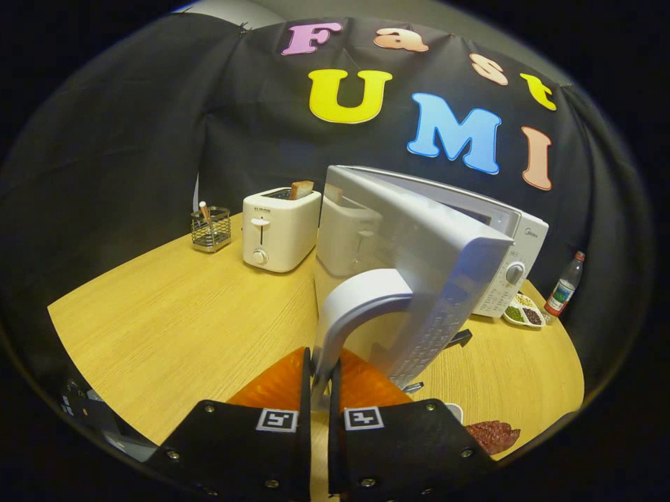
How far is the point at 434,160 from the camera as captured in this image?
2.232ft

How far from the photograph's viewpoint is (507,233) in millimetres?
299

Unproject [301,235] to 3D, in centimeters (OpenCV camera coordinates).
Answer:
(-6.7, -3.7, 46.0)

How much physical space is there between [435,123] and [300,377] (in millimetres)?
874

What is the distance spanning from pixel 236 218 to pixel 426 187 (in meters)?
0.717

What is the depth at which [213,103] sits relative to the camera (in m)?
0.713

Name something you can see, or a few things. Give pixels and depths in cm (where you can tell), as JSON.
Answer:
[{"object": "white toaster", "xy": [278, 229], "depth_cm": 41.1}, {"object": "bottle", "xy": [565, 284]}, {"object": "wooden table", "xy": [174, 328], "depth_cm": 26.7}, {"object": "white microwave", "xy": [512, 240]}, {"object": "wire basket", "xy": [211, 229]}]

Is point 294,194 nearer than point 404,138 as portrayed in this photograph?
Yes

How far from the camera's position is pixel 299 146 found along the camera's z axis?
2.544 feet

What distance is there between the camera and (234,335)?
11.11 inches

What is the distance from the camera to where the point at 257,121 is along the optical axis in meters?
0.755

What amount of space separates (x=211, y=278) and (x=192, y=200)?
0.700 m

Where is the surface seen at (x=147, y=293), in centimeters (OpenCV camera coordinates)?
(-36.6, 9.3, 33.0)

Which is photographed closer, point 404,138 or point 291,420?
point 291,420

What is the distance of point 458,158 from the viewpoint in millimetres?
651

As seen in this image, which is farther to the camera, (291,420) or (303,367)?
(303,367)

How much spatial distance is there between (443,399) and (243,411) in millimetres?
268

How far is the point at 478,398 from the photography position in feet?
0.639
